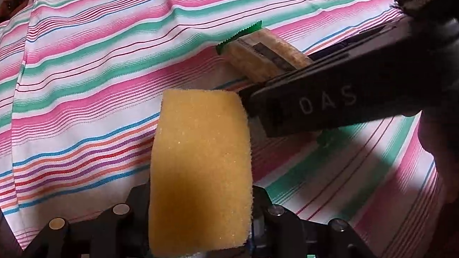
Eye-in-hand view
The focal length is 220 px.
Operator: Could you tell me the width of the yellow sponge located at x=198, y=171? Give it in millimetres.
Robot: 36
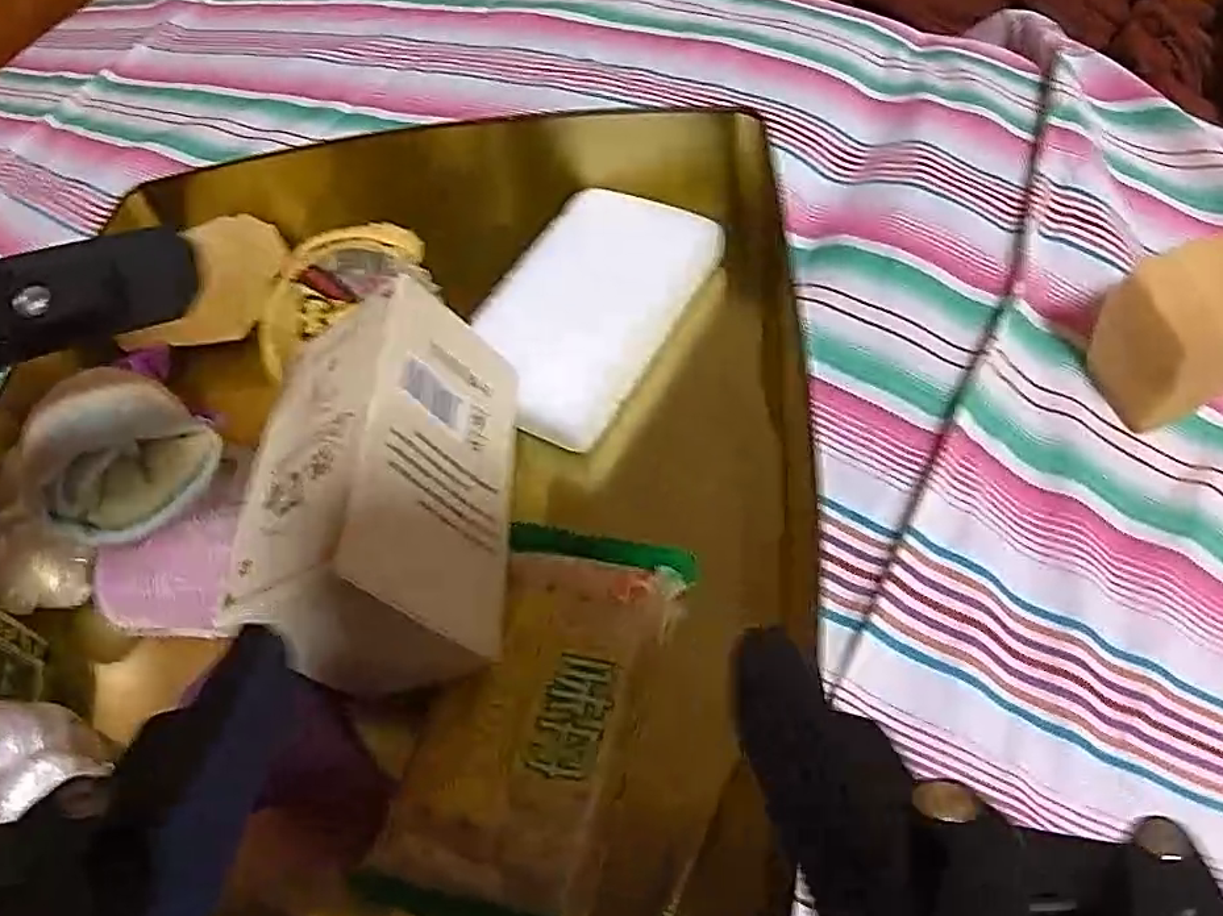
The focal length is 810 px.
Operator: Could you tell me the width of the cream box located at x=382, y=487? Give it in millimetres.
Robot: 68
